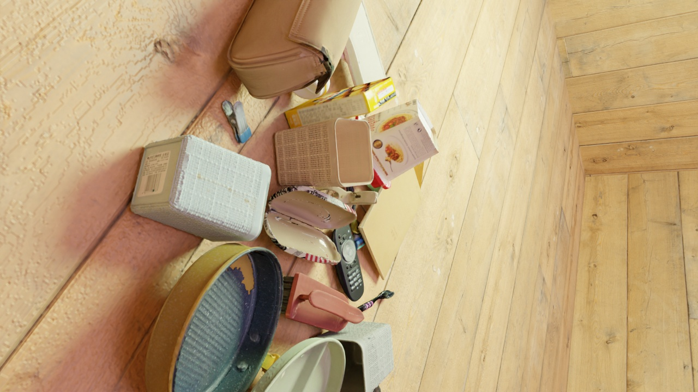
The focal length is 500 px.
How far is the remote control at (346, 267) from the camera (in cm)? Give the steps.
Edges: (340, 228), (354, 301)
Actual size across the line of sight ≈ 12.2 cm
Size in pixels = √((354 − 340)² + (301 − 228)²) = 74 px
Depth = focal length × actual size ÷ size in pixels = 500 × 12.2 ÷ 74 = 82.4 cm
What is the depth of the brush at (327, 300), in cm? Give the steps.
Edges: (288, 294), (364, 317)
Actual size across the line of sight ≈ 11.5 cm
Size in pixels = √((364 − 288)² + (317 − 294)²) = 79 px
Depth = focal length × actual size ÷ size in pixels = 500 × 11.5 ÷ 79 = 72.8 cm
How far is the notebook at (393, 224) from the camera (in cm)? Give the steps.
Edges: (420, 171), (375, 267)
Actual size across the line of sight ≈ 19.6 cm
Size in pixels = √((420 − 375)² + (267 − 171)²) = 106 px
Depth = focal length × actual size ÷ size in pixels = 500 × 19.6 ÷ 106 = 92.5 cm
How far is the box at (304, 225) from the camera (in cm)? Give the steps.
Edges: (270, 196), (348, 225)
Actual size across the line of sight ≈ 11.5 cm
Size in pixels = √((348 − 270)² + (225 − 196)²) = 83 px
Depth = focal length × actual size ÷ size in pixels = 500 × 11.5 ÷ 83 = 69.3 cm
